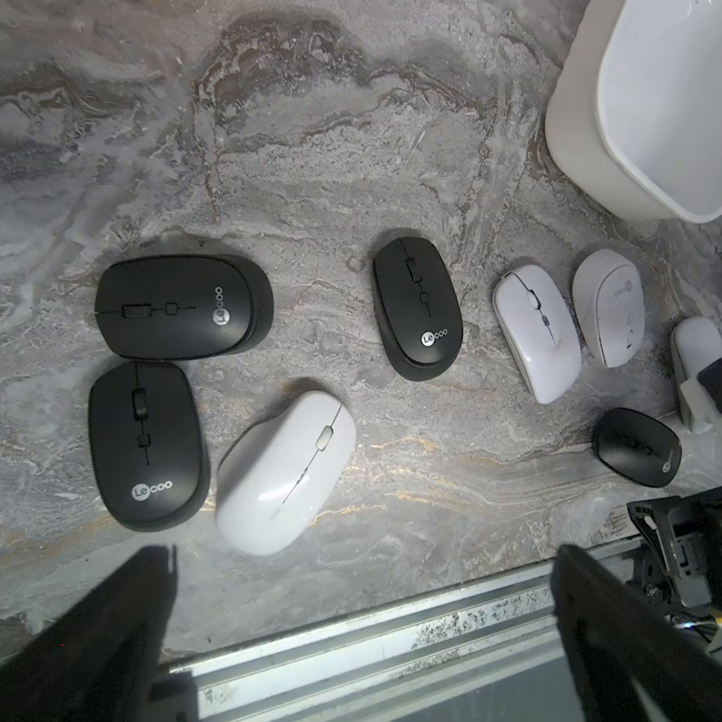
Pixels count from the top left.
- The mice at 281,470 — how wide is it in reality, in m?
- approximately 0.068m
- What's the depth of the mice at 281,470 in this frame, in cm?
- approximately 25.3cm
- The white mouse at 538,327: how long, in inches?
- approximately 4.2in
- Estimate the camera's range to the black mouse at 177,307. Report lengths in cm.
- approximately 22.8cm
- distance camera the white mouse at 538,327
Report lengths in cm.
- approximately 31.6cm
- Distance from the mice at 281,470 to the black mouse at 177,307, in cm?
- approximately 11.0cm
